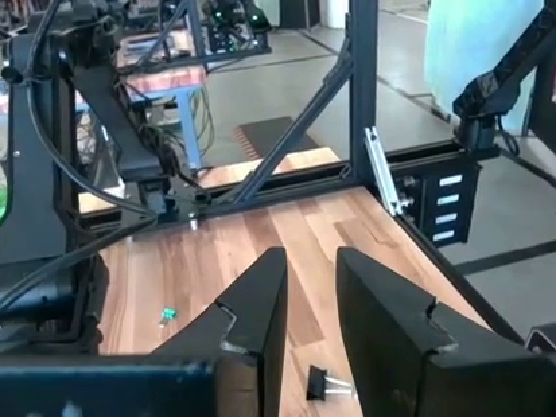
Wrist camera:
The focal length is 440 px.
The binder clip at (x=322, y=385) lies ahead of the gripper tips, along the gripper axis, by 26 centimetres.
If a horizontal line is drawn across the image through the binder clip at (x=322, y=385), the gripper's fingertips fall above it.
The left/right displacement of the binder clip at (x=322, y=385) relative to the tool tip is 3 centimetres right.
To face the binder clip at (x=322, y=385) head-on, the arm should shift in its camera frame down.
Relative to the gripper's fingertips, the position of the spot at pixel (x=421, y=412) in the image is lower.
